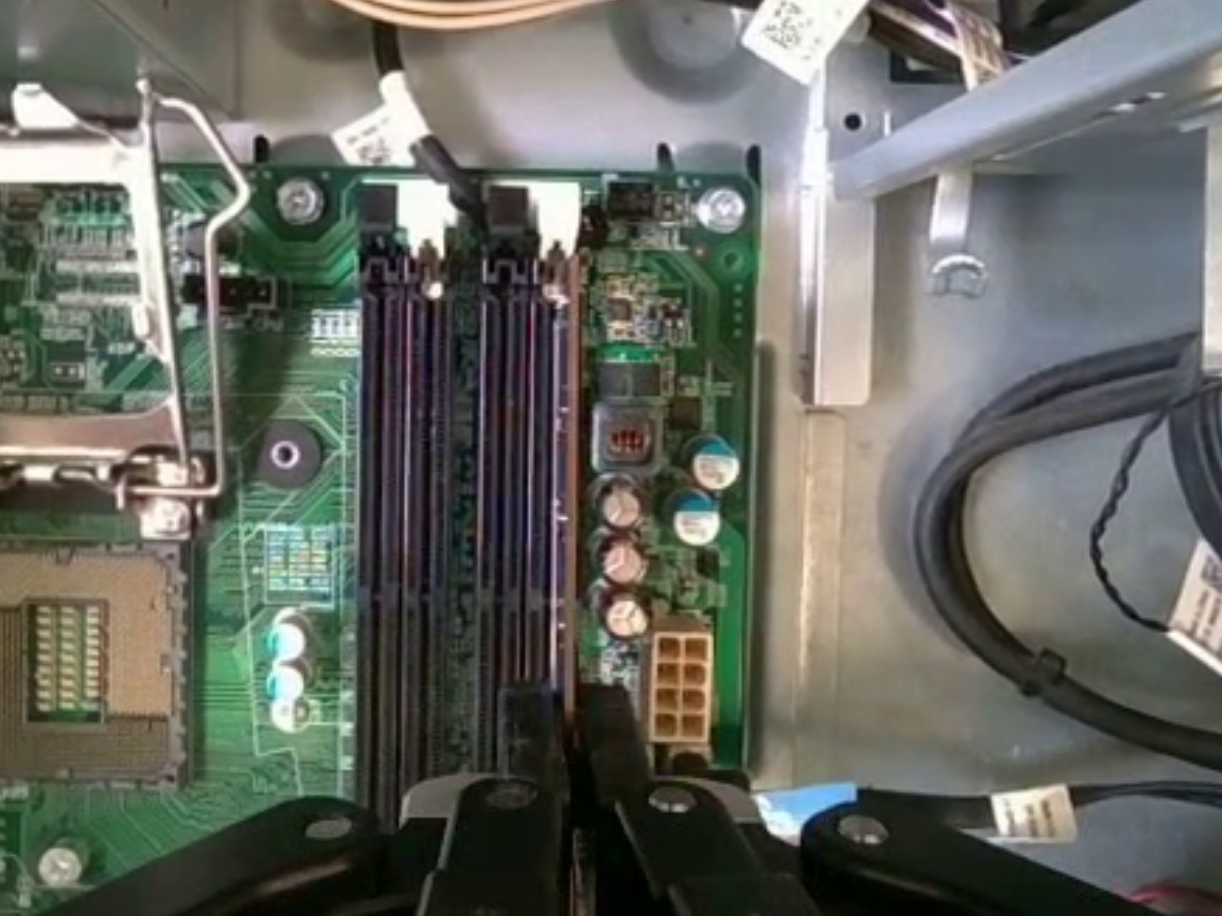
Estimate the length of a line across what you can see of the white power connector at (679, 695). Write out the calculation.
True span ≈ 2.1 cm
Endpoints: (679, 619), (679, 743)
Span in pixels = 743 − 619 = 124 px
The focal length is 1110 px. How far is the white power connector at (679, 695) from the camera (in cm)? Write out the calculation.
Distance from the camera = focal length × true span / span in pixels = 1110 × 2.1 / 124 = 18.8 cm
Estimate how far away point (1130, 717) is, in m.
0.189
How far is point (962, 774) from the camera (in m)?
0.208
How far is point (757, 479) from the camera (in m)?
0.202
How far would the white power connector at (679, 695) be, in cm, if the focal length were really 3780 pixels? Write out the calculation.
Distance from the camera = focal length × true span / span in pixels = 3780 × 2.1 / 124 = 64.0 cm
